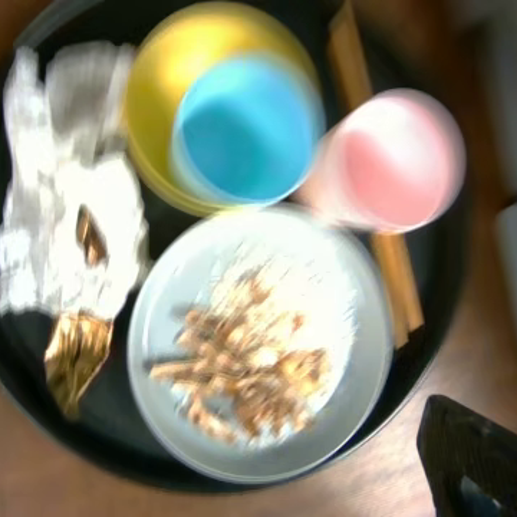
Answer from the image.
Looking at the image, is the round tray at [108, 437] situated on the gripper's left or right? Left
Do we move right or left to line up with the blue cup? Right
My hand camera: how far up or down to the blue cup from my aim? Up by 0.8 inches
How far away from the viewer does the round tray sit? Approximately 12.3 inches
Where does the round tray lie vertically with respect to the gripper's line of approach, according to the wrist camera? Down by 6.8 inches
remaining end effector advance to the blue cup? Approximately 9.0 inches
